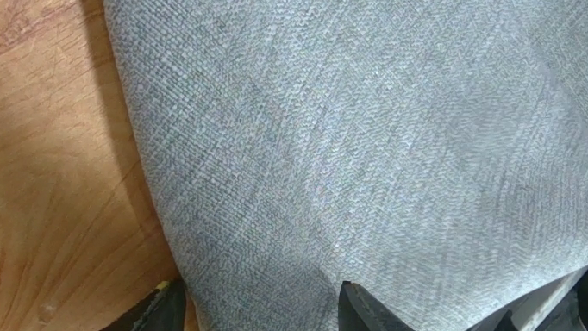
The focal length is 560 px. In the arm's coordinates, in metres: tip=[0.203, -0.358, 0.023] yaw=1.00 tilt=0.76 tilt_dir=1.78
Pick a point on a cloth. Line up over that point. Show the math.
Cloth: at (394, 65)
Where the gripper would land: (259, 295)
Error right in the image ≈ 0.049 m
Error up in the image ≈ 0.057 m
Image right, in the arm's axes = (cos(yaw), sin(yaw)) = (cos(1.00), sin(1.00)) = (0.540, 0.841)
Image up, in the arm's axes = (-sin(yaw), cos(yaw)) = (-0.841, 0.540)
Move = error right × image right + error up × image up = 0.049 × (0.540, 0.841) + 0.057 × (-0.841, 0.540) = (-0.021, 0.072) m
Goal = tip + move = (0.203, -0.358) + (-0.021, 0.072) = (0.182, -0.286) m
Length of the move = √((-0.021)² + 0.072²) = 0.075 m
Lined up already (within 0.02 m)? 0.075 ≥ 0.02, so no
